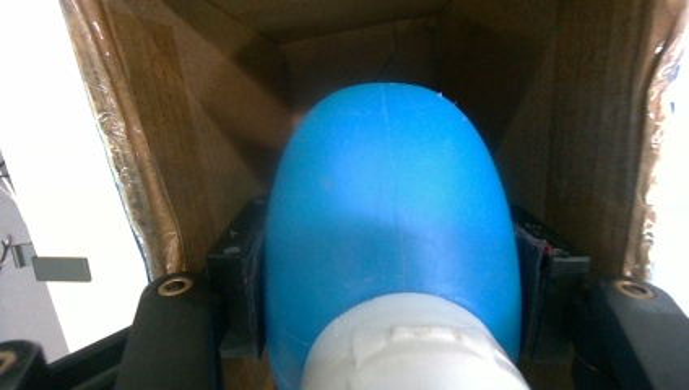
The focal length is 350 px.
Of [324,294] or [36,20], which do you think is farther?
[36,20]

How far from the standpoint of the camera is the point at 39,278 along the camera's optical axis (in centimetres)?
29.4

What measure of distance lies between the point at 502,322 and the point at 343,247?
3.6cm

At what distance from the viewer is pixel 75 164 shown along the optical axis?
264mm

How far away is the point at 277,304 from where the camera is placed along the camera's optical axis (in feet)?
0.249

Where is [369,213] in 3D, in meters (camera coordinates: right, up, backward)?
(0.005, -0.004, -0.071)

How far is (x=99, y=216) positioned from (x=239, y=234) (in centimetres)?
25.9

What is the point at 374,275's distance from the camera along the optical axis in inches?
2.72

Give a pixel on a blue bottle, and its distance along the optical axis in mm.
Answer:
(390, 220), 71 mm

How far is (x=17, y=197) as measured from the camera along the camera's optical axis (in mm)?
276

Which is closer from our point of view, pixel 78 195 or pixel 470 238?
pixel 470 238

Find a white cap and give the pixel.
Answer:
(415, 348)

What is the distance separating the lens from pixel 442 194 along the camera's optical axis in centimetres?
7.3

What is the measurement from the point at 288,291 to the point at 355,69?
7.58 inches

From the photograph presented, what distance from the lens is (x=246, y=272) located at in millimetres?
71

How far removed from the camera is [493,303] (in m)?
0.072

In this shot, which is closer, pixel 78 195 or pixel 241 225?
pixel 241 225

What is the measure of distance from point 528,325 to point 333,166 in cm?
5.7

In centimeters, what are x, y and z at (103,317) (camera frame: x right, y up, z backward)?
(-20.8, -10.5, -30.1)
